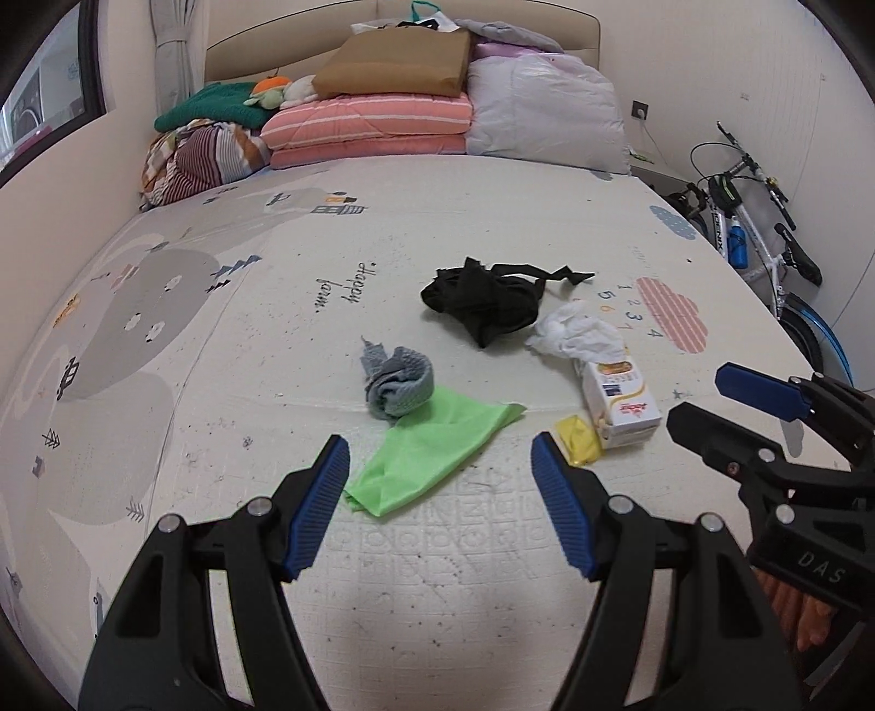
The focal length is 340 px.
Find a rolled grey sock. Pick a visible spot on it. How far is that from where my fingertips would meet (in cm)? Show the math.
Where the fingertips would meet: at (439, 442), depth ≈ 13.1 cm
Rolled grey sock: at (396, 383), depth ≈ 25.9 cm
Forward = object depth - fingertip depth = 25.9 - 13.1 = 12.8 cm
Right of the fingertips ≈ -3.4 cm
Down from the fingertips ≈ -1.3 cm
Straight-line distance = sqrt(forward^2 + right^2 + down^2) = sqrt(12.8^2 + (-3.4)^2 + (-1.3)^2) = 13.3 cm
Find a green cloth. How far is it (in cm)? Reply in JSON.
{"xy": [431, 454], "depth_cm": 25.4}
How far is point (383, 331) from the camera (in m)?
0.363
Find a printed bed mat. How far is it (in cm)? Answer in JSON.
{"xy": [273, 306], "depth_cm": 37.2}
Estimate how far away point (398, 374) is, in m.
0.259
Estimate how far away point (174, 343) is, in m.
0.340
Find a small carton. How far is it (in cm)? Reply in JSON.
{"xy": [620, 404], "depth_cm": 24.8}
